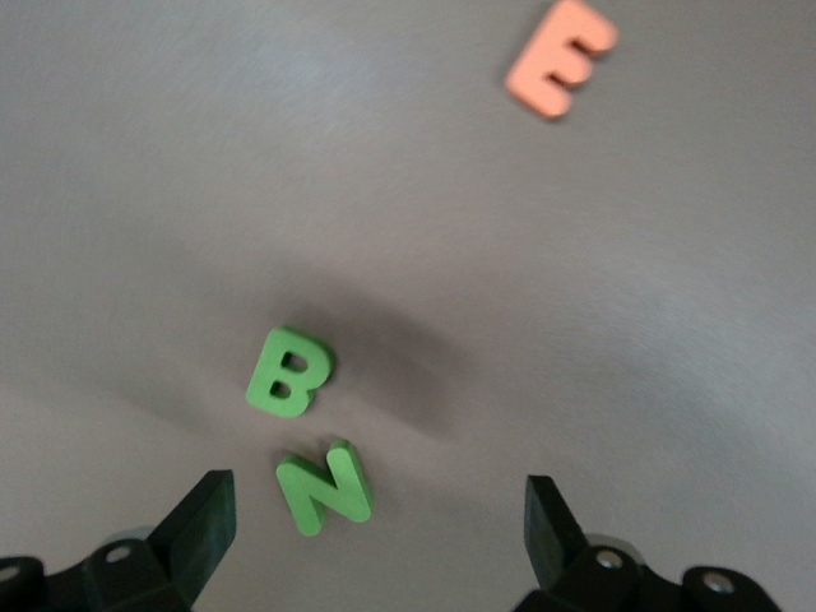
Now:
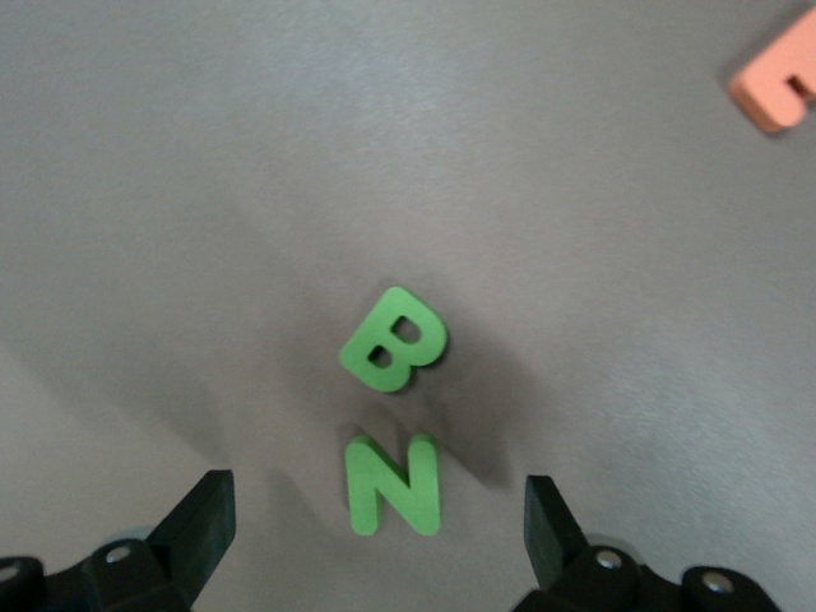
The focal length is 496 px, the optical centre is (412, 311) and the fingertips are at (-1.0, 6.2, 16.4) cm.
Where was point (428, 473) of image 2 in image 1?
[348, 473]
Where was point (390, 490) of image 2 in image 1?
[322, 494]
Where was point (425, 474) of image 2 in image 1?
[346, 474]
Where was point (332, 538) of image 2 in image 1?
[287, 543]
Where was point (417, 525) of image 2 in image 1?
[353, 516]
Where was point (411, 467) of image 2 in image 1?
[333, 472]
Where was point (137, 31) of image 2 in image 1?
out of view
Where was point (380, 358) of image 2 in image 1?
[280, 391]
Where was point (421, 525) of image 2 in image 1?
[356, 516]
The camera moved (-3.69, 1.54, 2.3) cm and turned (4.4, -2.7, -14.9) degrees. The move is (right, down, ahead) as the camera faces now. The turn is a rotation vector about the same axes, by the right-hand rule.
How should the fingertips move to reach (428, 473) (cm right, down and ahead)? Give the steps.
In image 1: (348, 473)
Lens distortion: small
Without the rotation = (348, 473) rotated by (-4.4, 2.7, 14.9) degrees = (325, 495)
Shift in x = 325 - 428 = -103 px
Pixels from centre = 325 - 412 = -87 px
Depth = (focal length · move right - pixels from centre · move ahead) / shift = (496 · (-3.69) - (-87) · 2.3) / (-103) = (-1830.24 - (-200.1)) / (-103) = -1630.14 / (-103) = 15.8 cm
Right of the camera = (x - centre x) · depth / focal length = (428 - 412) · 15.8 / 496 = 0.5 cm
Down from the camera = (y - centre y) · depth / focal length = (473 - 311) · 15.8 / 496 = 5.2 cm
From the fingertips = (right, down, depth) - fingertips = (0.5, 5.2, 15.8) - (-1.0, 6.2, 16.4) = (1.5, -1.0, -0.6) cm
If I closed now, would that point be between the fingertips? maybe
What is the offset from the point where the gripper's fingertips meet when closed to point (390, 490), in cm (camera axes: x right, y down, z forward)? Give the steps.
In image 1: (322, 494)
Lens distortion: small
Without the rotation = (322, 494) rotated by (-4.4, 2.7, 14.9) degrees = (294, 509)
Shift in x = 294 - 390 = -96 px
Pixels from centre = 294 - 412 = -118 px
Depth = (focal length · move right - pixels from centre · move ahead) / shift = (496 · (-3.69) - (-118) · 2.3) / (-96) = (-1830.24 - (-271.4)) / (-96) = -1558.84 / (-96) = 16.2 cm
Right of the camera = (x - centre x) · depth / focal length = (390 - 412) · 16.2 / 496 = -0.7 cm
Down from the camera = (y - centre y) · depth / focal length = (490 - 311) · 16.2 / 496 = 5.8 cm
From the fingertips = (right, down, depth) - fingertips = (-0.7, 5.8, 16.2) - (-1.0, 6.2, 16.4) = (0.3, -0.4, -0.2) cm
If I closed now, would that point be between the fingertips? yes
